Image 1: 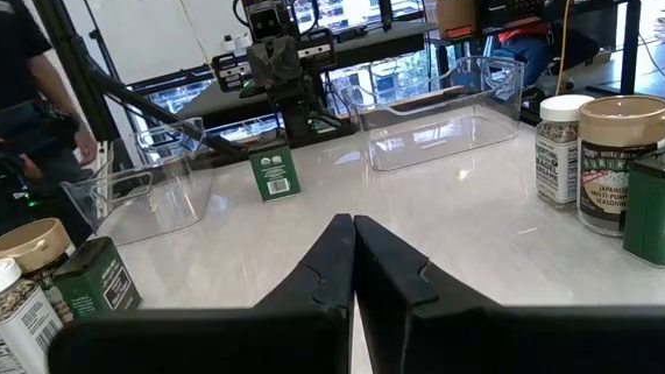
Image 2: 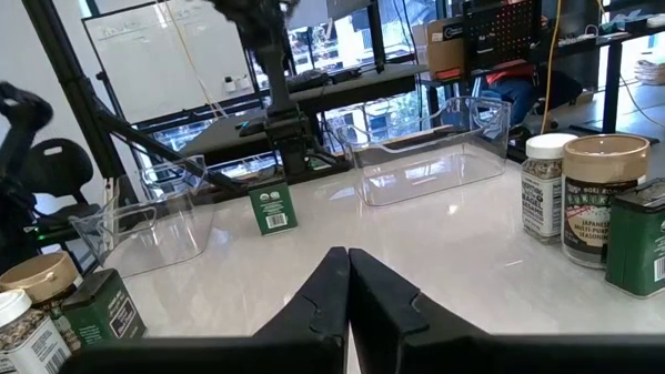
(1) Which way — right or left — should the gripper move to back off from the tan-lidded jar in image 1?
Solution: left
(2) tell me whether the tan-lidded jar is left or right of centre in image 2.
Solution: right
